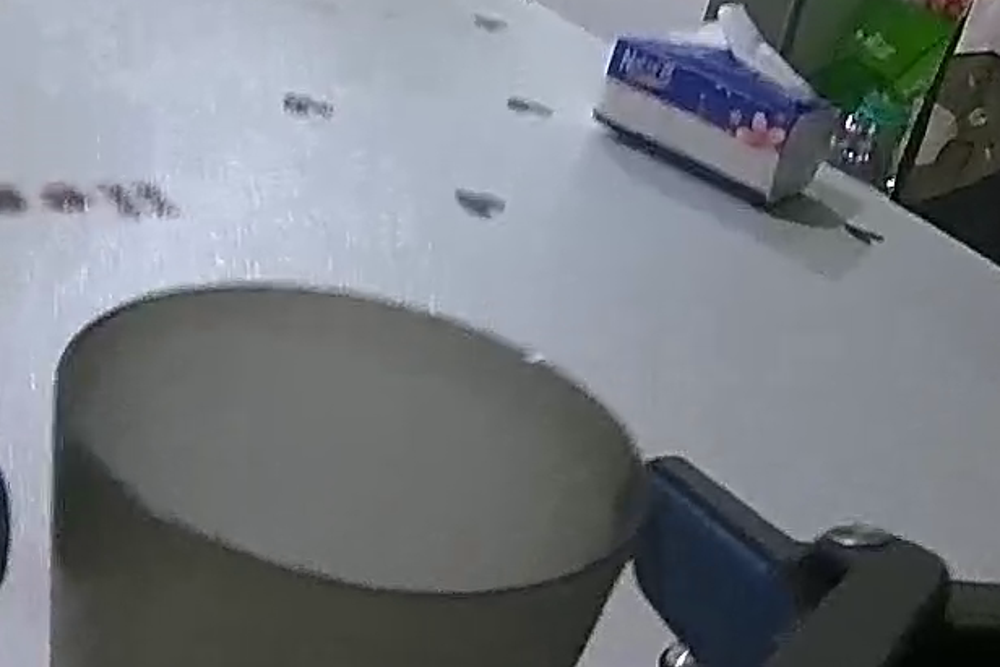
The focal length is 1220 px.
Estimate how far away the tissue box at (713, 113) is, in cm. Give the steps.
Actual size ≈ 6.3 cm
Edges: (690, 164), (739, 60)
Apparent size = √((739 − 690)² + (164 − 60)²) = 115 px
Depth = focal length × actual size ÷ apparent size = 1220 × 6.3 ÷ 115 = 66.8 cm
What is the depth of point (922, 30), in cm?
194.1
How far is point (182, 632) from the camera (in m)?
0.117
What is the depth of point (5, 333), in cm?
35.3
